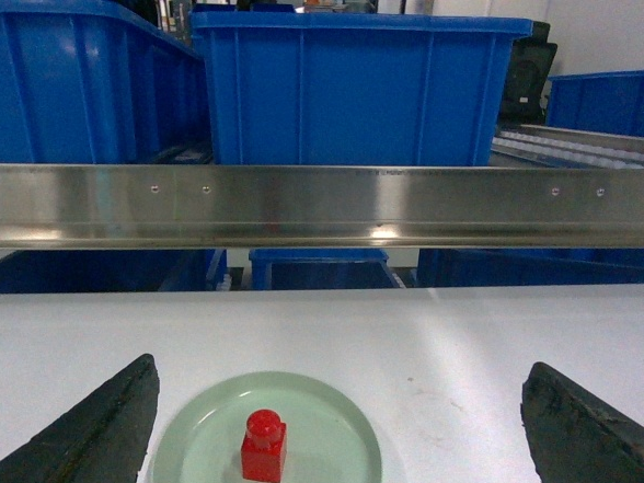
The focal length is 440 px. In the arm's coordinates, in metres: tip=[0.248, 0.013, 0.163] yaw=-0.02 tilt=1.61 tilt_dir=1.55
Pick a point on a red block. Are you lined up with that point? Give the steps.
Red block: pixel (263, 450)
Where the gripper would land if lowered vertically: below the image
Offset right in the image: about -0.037 m
Offset up in the image: about 0.145 m
Image right, in the arm's axes = (cos(yaw), sin(yaw)) = (cos(-0.02), sin(-0.02)) = (1.000, -0.020)
Image up, in the arm's axes = (-sin(yaw), cos(yaw)) = (0.020, 1.000)
Move = offset right * image right + offset up * image up = -0.037 * (1.000, -0.020) + 0.145 * (0.020, 1.000) = (-0.034, 0.146) m
New position = tip + move = (0.248, 0.013) + (-0.034, 0.146) = (0.214, 0.159) m
Distance to move = sqrt((-0.034)^2 + 0.146^2) = 0.150 m
Lined up (within 0.02 m)? 0.150 >= 0.02, so no
